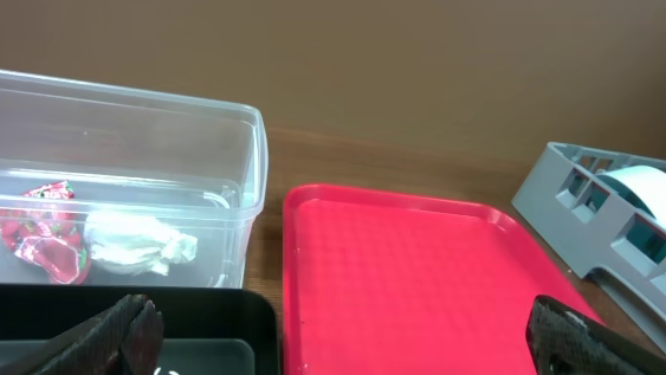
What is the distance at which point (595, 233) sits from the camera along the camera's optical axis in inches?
16.44

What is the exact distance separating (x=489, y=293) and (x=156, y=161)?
1.166ft

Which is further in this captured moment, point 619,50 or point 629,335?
point 619,50

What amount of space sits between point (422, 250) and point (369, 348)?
0.478ft

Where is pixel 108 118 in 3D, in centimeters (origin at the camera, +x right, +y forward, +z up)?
(-20.6, 35.5, 6.3)

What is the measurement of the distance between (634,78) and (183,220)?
767mm

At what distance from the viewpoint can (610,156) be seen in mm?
528

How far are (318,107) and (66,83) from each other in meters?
0.325

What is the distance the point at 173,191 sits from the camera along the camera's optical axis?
1.309 ft

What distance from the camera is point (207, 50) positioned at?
513mm

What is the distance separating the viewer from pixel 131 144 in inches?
14.73

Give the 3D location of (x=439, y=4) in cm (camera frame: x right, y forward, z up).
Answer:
(14.9, 52.5, 25.6)

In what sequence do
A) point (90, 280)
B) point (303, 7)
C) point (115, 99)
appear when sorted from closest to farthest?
point (90, 280) → point (115, 99) → point (303, 7)

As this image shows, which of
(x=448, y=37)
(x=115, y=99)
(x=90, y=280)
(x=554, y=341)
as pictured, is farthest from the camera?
(x=448, y=37)

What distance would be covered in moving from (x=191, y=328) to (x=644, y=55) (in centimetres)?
78.1

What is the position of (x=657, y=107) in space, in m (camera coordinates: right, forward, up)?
(0.600, 0.682, 0.149)

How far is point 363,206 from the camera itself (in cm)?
45.6

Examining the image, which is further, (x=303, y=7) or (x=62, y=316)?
(x=303, y=7)

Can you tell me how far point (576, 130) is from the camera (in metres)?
0.680

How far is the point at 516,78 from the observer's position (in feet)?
1.985

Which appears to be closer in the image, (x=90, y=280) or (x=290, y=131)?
(x=90, y=280)

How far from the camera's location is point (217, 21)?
49.6cm

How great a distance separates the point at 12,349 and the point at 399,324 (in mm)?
263
